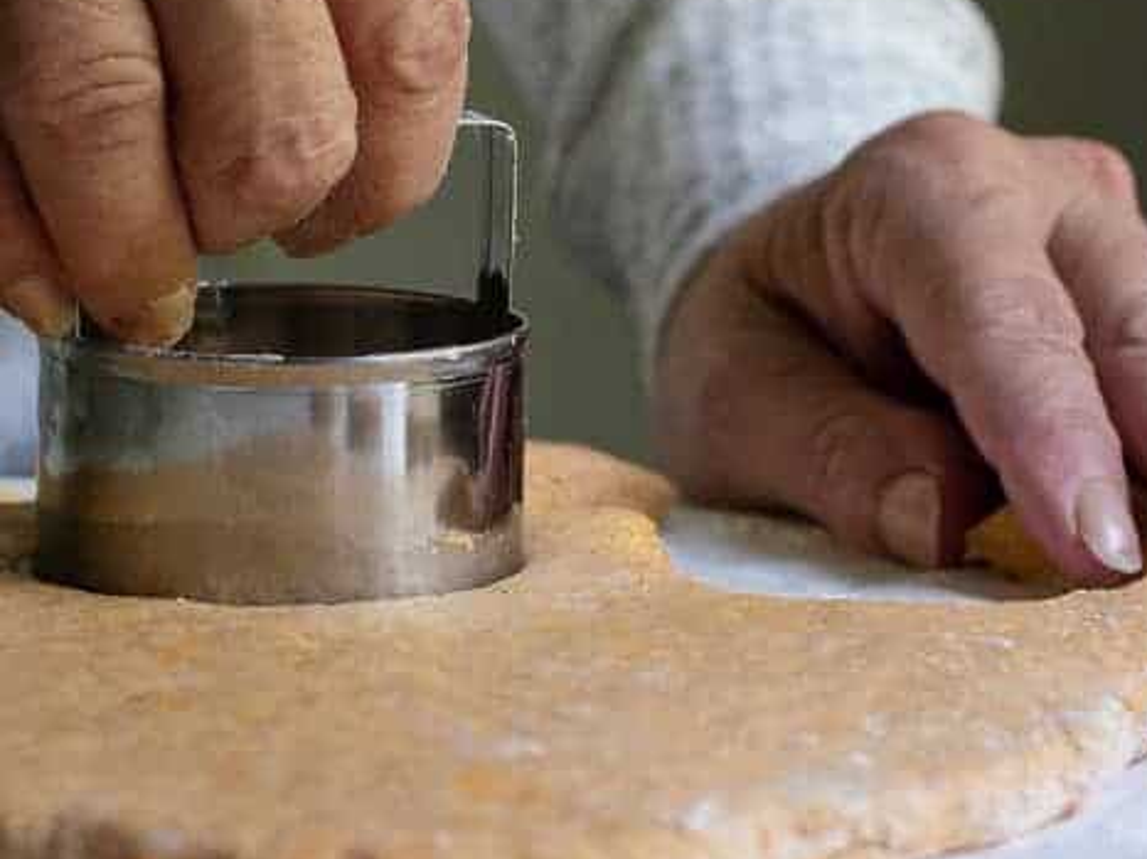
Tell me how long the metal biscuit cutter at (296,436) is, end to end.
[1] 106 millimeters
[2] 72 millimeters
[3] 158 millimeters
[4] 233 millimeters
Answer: 2
